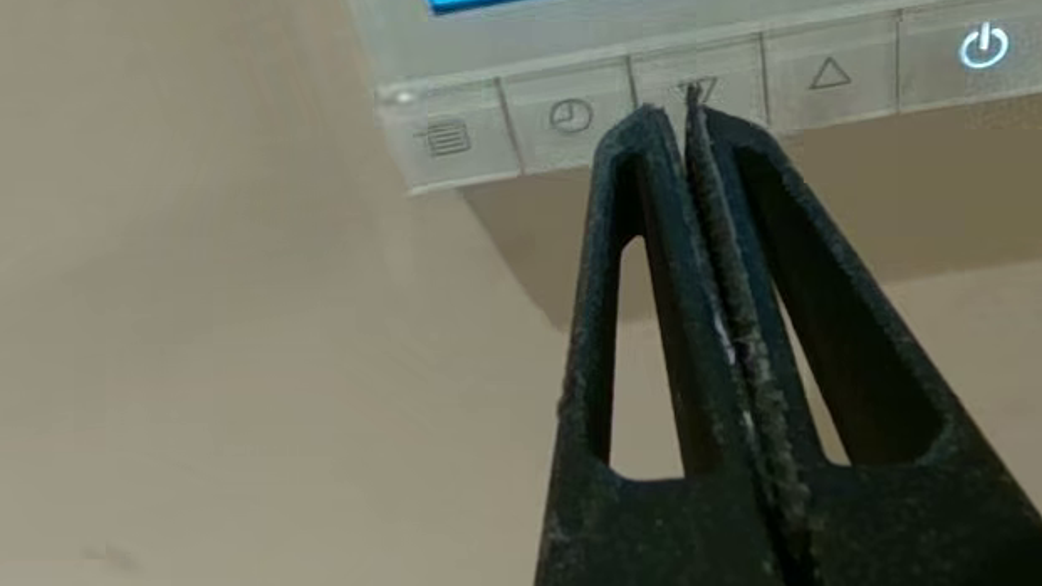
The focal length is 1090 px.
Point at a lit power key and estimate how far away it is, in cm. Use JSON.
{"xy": [984, 46], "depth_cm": 13.1}
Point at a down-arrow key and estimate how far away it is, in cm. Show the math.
Pixel: (712, 78)
Edges: (634, 91), (761, 80)
Apparent size = √((761 - 634)² + (91 - 80)²) = 127 px
Physical size ≈ 1.6 cm
Depth = focal length · physical size / apparent size = 1090 · 1.6 / 127 = 13.7 cm
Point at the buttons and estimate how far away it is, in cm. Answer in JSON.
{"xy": [831, 78], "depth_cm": 13.3}
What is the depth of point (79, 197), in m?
0.197
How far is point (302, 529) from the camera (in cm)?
24.9
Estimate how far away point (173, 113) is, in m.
0.187
